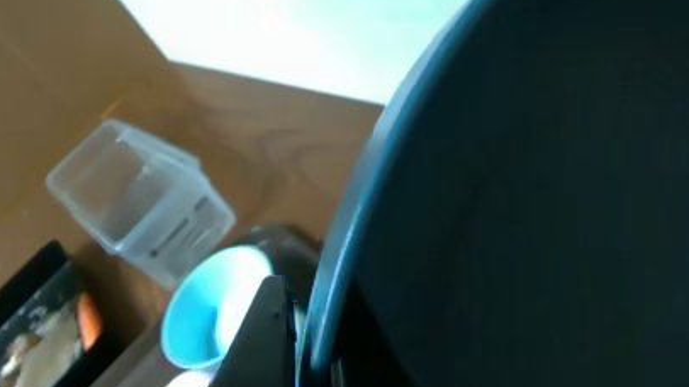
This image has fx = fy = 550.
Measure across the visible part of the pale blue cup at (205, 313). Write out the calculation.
Physical size ≈ 12.0 cm
Endpoints: (176, 366), (243, 246)
Apparent size = sqrt((243 - 176)^2 + (366 - 246)^2) = 137 px
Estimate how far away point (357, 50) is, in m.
0.625
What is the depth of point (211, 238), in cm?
63.3
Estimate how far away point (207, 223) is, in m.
0.628
